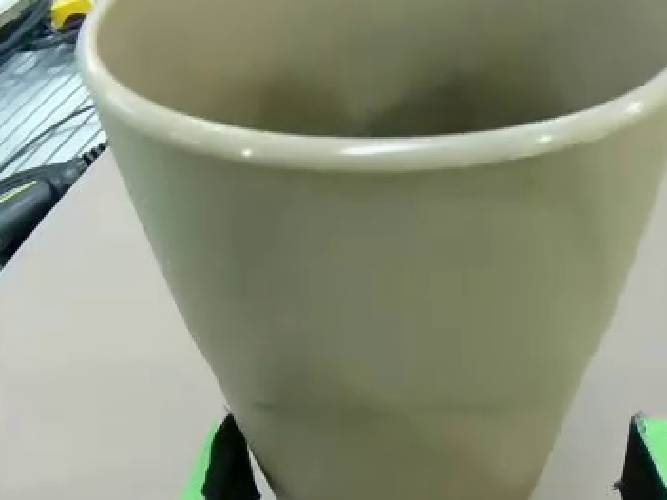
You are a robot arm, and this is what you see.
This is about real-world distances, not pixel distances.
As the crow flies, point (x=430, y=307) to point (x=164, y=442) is 0.179 m.
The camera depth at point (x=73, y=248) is 0.310 m.
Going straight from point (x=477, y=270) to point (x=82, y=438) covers 0.206 m.
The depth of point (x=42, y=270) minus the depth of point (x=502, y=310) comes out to 0.226 m.
